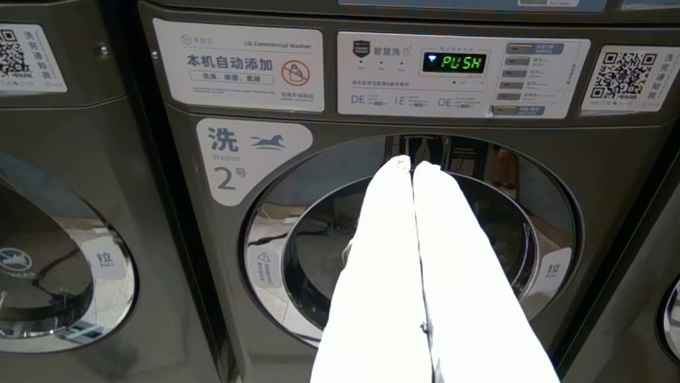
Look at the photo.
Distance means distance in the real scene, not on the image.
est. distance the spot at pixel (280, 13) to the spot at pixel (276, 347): 26.7 in
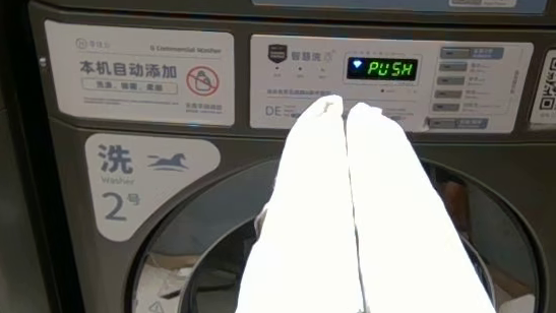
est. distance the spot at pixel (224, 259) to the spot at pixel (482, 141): 13.5 in
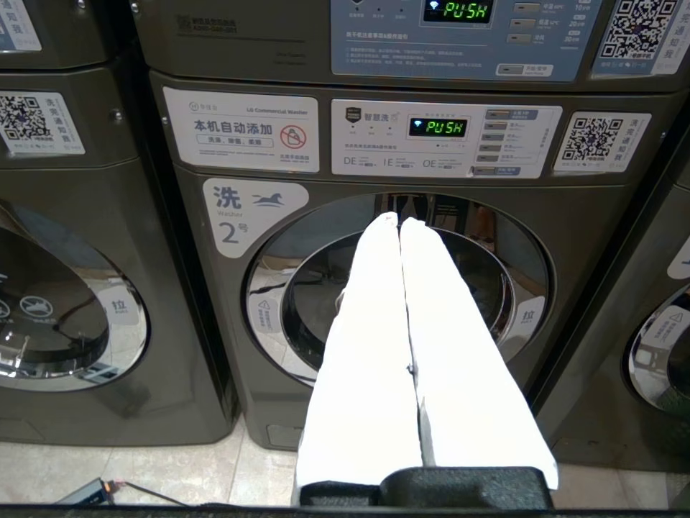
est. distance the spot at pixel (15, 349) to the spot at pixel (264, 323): 20.9 in
